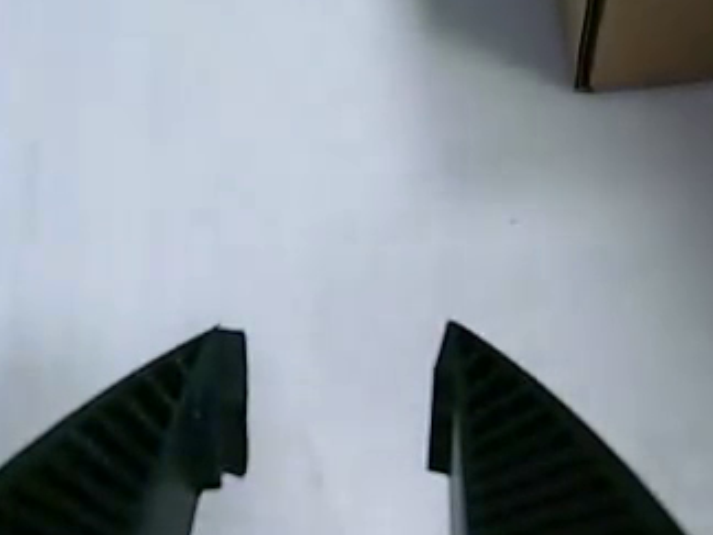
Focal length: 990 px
Say which is nearer to the lens: the point at (324, 205) or the point at (216, 388).
Answer: the point at (216, 388)
Please report the distance between the lens and the point at (654, 298). Round it.
Answer: 0.20 meters
How far is the point at (639, 395) from where the picture was taken? Round it.
Answer: 0.19 meters
